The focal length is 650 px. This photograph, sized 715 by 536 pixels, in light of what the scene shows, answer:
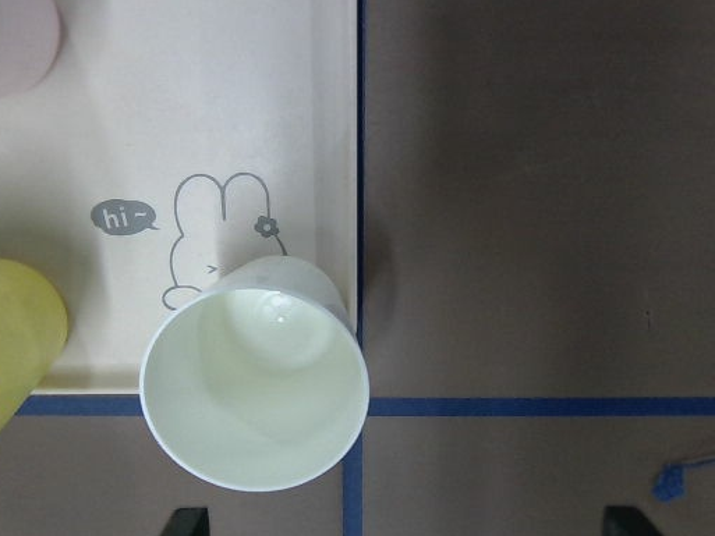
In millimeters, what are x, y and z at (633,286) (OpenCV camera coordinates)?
(126, 8, 295)

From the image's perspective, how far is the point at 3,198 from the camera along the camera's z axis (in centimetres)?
28.3

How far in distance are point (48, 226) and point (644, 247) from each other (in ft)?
0.87

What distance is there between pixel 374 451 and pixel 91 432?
5.47 inches

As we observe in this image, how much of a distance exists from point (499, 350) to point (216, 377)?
130 mm

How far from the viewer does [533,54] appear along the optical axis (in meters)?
0.27

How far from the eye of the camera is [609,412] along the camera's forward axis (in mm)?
311

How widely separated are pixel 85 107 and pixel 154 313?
0.307 feet

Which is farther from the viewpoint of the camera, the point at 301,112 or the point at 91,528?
the point at 91,528

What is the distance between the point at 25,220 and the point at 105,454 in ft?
0.39

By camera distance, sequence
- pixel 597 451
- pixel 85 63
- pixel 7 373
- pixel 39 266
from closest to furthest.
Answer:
1. pixel 7 373
2. pixel 85 63
3. pixel 39 266
4. pixel 597 451

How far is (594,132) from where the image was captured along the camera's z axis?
27.8cm

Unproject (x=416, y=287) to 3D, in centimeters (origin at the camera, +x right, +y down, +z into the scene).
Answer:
(2.7, 0.9, 29.6)

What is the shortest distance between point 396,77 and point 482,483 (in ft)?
0.66

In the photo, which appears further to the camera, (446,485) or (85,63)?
(446,485)

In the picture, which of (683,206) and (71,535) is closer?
(683,206)

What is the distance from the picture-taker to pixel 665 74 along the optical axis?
0.27 meters

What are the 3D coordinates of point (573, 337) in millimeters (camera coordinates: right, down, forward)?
(101, 33, 301)

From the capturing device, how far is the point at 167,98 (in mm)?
273

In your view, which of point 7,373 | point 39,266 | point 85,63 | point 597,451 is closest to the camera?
point 7,373

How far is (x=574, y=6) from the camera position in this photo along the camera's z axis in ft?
0.87

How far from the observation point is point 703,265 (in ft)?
0.96

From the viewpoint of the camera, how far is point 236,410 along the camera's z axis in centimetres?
26.5
